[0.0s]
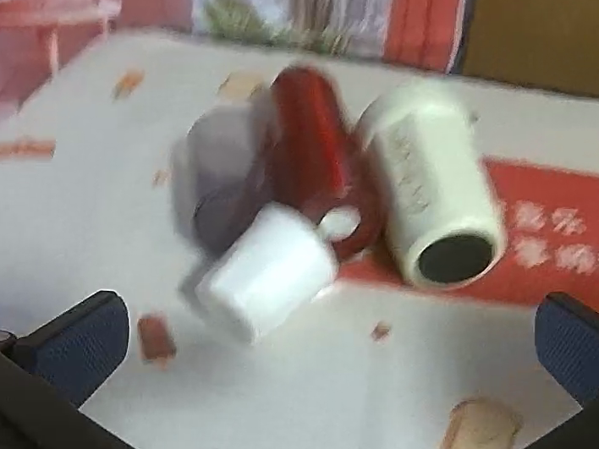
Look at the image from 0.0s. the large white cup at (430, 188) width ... 7.4 cm
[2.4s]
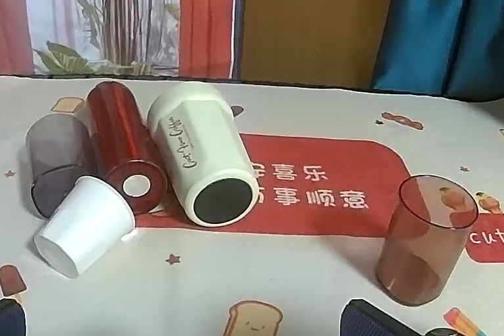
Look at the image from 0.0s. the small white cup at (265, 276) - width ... 5.5 cm
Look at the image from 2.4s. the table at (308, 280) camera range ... 40.2 cm
